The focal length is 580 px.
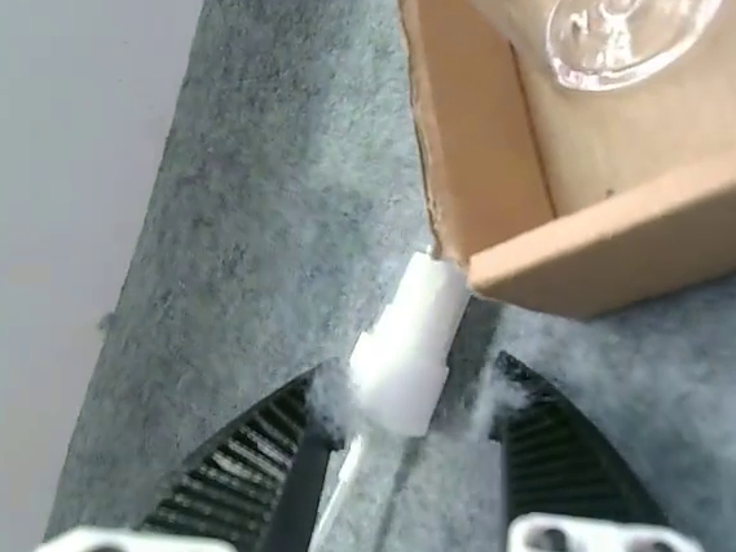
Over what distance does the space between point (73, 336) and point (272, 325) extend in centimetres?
13.5

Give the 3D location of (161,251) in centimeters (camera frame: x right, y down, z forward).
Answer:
(-9.3, -1.1, 26.3)

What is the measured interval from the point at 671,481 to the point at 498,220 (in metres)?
0.055

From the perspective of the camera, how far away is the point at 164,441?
0.733 ft

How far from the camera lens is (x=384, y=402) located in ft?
0.412

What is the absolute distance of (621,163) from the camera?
0.122 metres

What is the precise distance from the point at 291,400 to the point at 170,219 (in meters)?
0.174

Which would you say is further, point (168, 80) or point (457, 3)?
point (168, 80)

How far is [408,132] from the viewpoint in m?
0.171

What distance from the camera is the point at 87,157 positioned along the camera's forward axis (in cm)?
26.7

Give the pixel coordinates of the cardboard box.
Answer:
[492, 168]

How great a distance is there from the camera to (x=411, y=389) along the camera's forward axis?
127 millimetres

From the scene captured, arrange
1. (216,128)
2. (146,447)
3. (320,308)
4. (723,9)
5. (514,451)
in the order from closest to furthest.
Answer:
1. (514,451)
2. (723,9)
3. (320,308)
4. (146,447)
5. (216,128)

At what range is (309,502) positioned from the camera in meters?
0.105

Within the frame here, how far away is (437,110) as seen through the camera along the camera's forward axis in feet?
0.361

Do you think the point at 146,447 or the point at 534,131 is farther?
the point at 146,447

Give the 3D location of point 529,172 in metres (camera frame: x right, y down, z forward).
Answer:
(0.035, -0.022, 0.127)

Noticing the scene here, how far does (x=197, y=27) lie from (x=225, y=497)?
0.264 metres
